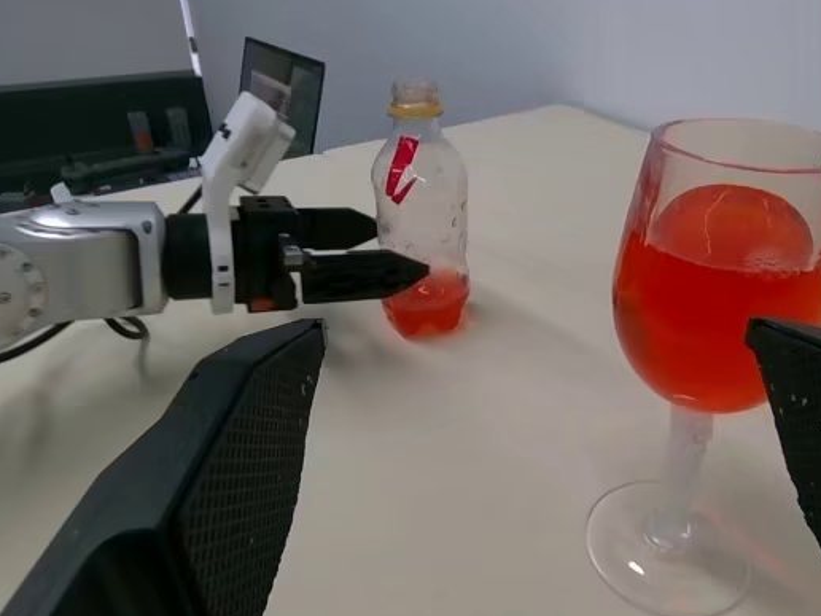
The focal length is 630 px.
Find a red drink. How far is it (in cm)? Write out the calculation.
Pixel: (427, 309)
Edges: (397, 327), (469, 286)
Span in pixels = √((469 − 397)² + (327 − 286)²) = 83 px
Physical span ≈ 5.3 cm
Depth = focal length × physical span ÷ span in pixels = 630 × 5.3 ÷ 83 = 40.2 cm
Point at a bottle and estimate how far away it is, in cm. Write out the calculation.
Pixel: (420, 175)
Edges: (417, 81), (421, 334)
Span in pixels = √((421 − 417)² + (334 − 81)²) = 253 px
Physical span ≈ 15.4 cm
Depth = focal length × physical span ÷ span in pixels = 630 × 15.4 ÷ 253 = 38.3 cm
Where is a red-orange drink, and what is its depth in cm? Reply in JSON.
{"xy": [724, 255], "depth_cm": 17.9}
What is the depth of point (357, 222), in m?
0.437
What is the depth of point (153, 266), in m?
0.324
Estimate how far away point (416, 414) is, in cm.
33.3
